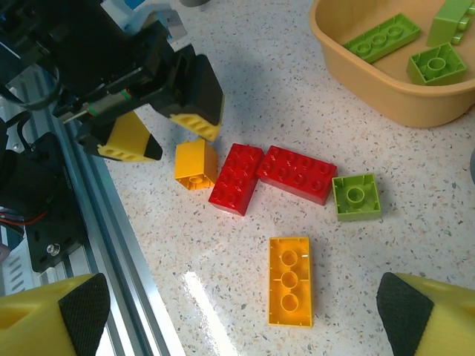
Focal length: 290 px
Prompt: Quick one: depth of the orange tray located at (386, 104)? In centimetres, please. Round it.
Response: about 24 centimetres

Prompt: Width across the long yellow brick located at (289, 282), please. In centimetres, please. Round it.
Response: about 3 centimetres

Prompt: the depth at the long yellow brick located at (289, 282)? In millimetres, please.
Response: about 217 millimetres

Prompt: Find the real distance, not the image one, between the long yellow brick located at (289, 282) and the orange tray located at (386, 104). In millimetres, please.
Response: about 164 millimetres

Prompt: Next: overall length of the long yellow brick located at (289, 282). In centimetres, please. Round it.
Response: about 6 centimetres

